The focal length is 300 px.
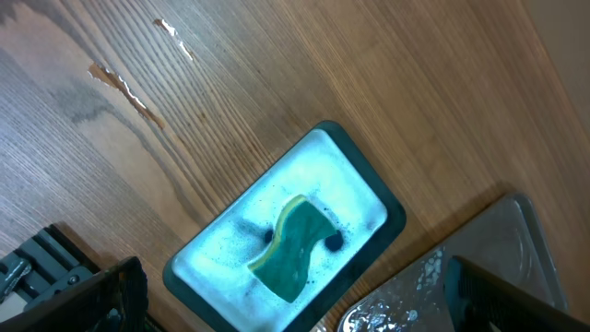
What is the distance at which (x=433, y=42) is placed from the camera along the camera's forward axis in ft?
1.481

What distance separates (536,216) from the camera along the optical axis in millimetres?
519

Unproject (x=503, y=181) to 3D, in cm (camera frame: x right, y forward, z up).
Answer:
(35.1, 50.1, -2.5)

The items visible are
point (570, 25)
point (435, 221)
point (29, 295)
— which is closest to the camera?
point (29, 295)

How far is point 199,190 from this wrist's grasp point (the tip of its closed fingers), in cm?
28.9

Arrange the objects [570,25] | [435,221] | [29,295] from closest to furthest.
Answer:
1. [29,295]
2. [435,221]
3. [570,25]

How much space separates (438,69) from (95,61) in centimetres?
45.8

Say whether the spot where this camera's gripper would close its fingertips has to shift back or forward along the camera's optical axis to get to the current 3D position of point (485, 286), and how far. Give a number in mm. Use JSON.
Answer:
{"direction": "back", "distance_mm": 21}

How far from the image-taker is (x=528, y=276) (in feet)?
1.716

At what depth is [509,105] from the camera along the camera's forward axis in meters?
0.499

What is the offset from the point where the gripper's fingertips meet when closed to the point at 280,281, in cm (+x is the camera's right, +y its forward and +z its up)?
(-1.9, 28.7, -11.3)

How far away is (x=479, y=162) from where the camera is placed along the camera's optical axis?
48.4 cm

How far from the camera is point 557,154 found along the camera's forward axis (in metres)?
0.536

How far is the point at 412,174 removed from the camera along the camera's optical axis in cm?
44.7

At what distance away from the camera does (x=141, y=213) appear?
1.124ft

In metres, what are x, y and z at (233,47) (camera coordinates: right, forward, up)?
(-0.076, 0.366, 0.146)

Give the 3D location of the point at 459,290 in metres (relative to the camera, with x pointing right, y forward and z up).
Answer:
(0.047, 0.086, -0.036)

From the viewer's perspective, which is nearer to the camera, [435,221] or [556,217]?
[435,221]

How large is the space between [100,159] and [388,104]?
1.224 feet

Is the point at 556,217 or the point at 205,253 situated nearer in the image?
the point at 205,253

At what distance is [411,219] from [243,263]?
25.4cm

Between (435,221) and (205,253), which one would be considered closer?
(205,253)

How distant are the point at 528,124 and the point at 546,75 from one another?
0.096 meters

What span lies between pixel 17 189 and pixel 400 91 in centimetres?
47.9

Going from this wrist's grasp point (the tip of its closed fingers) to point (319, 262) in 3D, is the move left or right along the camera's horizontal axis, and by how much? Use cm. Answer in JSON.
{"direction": "right", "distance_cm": 3.3}

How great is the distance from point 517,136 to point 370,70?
29.9 centimetres

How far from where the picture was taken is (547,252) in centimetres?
52.8
